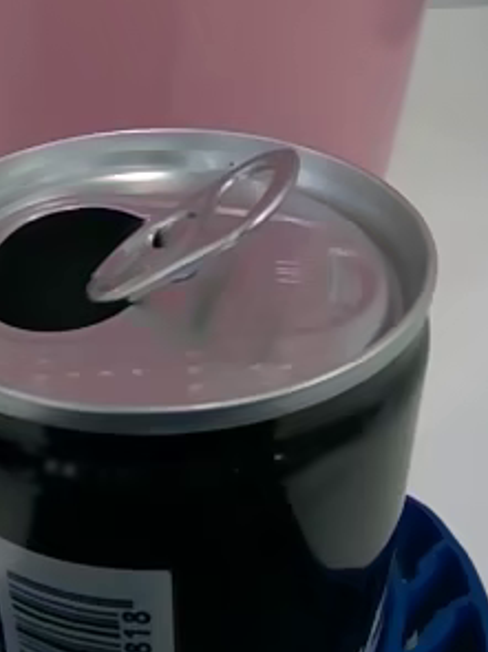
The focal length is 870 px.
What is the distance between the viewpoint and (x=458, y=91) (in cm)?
30.3

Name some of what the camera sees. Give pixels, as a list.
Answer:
- can (171,443)

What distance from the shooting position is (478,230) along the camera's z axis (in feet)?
0.831

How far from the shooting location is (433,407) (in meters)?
0.209

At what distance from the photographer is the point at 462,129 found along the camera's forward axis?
0.943ft

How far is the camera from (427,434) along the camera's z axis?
0.668 ft
